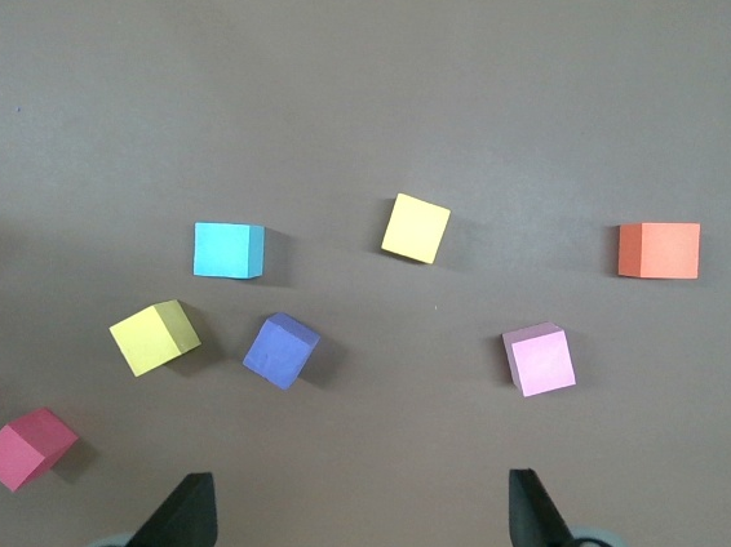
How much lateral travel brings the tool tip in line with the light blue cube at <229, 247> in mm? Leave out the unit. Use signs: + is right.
-169

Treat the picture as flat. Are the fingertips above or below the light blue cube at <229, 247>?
below

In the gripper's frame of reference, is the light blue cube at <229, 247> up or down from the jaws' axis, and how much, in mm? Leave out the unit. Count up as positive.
66

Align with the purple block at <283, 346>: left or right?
left

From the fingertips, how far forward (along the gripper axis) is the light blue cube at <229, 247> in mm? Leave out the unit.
395

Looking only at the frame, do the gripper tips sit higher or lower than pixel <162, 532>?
higher

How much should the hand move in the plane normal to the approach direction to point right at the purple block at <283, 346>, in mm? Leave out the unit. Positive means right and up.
[-112, -45]

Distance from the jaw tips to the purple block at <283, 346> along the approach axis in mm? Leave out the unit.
392

